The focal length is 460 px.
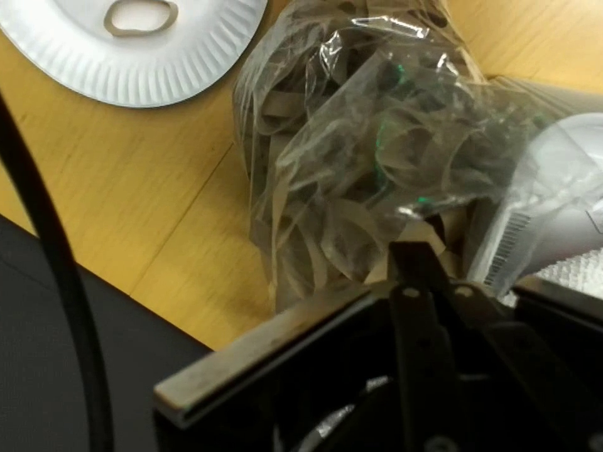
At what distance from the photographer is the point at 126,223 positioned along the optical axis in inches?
17.50

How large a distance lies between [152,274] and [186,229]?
0.067m

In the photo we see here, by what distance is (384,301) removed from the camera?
0.120 m

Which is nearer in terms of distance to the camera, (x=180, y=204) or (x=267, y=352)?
(x=267, y=352)

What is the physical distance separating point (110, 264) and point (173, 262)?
6.6 centimetres

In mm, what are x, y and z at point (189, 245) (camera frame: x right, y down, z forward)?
(-105, 19, 442)

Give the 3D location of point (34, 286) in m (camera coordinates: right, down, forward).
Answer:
(-0.267, 0.061, 0.485)

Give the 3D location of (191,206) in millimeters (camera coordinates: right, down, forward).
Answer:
(-98, -18, 423)

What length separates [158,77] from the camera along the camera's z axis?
0.366 metres

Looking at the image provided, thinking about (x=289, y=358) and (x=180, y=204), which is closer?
(x=289, y=358)

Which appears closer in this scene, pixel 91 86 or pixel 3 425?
pixel 91 86

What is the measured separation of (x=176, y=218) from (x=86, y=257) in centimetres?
11.2

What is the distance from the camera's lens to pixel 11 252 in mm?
477

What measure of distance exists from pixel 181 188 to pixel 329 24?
23.3cm

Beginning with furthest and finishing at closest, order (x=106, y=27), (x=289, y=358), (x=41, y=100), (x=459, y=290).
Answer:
(x=41, y=100) → (x=106, y=27) → (x=459, y=290) → (x=289, y=358)

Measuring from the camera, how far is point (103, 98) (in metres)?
0.379

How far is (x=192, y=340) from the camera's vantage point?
0.494 m

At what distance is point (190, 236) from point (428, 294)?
0.348 m

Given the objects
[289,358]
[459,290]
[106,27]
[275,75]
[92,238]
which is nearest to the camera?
[289,358]

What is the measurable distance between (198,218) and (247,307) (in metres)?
0.103

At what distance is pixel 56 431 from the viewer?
490 millimetres

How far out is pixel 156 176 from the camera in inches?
16.37

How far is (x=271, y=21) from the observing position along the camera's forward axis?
12.99 inches
